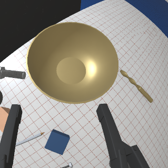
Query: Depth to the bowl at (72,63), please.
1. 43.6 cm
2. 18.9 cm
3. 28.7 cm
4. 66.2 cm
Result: 3. 28.7 cm
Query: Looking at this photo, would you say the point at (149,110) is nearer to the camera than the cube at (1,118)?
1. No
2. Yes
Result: 1. No
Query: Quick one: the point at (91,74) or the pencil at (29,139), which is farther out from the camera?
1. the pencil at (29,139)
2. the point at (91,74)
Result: 2. the point at (91,74)
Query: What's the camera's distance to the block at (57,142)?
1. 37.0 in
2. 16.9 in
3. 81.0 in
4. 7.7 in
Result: 4. 7.7 in
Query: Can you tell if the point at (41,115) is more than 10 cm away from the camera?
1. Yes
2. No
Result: 1. Yes
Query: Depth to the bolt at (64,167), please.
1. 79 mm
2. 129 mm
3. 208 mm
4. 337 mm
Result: 3. 208 mm
